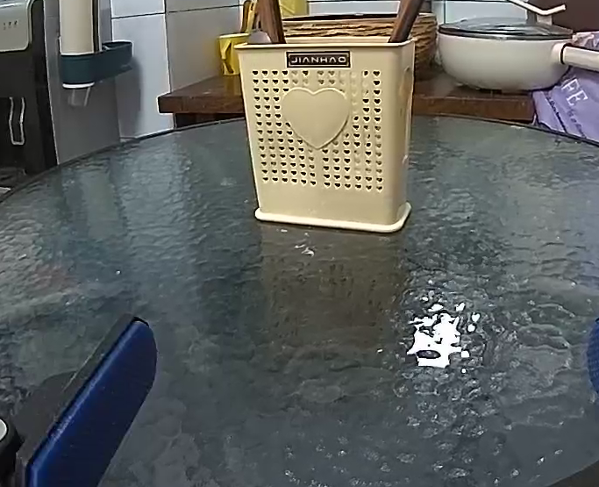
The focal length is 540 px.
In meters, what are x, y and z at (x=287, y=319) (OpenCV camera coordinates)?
(-0.008, 0.049, 0.344)

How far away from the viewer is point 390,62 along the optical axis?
381 mm

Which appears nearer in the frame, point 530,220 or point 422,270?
point 422,270

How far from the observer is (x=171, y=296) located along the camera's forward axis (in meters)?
0.378

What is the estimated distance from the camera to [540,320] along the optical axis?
12.40 inches

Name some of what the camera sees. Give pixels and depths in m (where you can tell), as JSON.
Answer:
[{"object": "water dispenser", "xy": [11, 95]}, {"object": "cream perforated utensil holder", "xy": [327, 145], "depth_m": 0.430}, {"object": "round glass table", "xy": [546, 226]}]

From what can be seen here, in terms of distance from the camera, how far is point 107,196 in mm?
570

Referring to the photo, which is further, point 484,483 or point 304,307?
point 304,307

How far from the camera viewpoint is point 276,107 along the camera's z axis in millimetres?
432

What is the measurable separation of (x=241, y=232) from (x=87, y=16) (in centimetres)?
75.8

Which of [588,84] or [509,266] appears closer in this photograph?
[509,266]

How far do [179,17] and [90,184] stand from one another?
0.725 meters

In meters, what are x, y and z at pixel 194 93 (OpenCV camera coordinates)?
(-0.240, -0.327, 1.158)

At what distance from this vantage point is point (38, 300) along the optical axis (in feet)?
1.228

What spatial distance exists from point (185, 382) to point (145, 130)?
107.2 cm

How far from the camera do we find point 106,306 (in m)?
0.367

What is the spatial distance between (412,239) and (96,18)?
870 millimetres

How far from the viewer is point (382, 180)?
0.429m
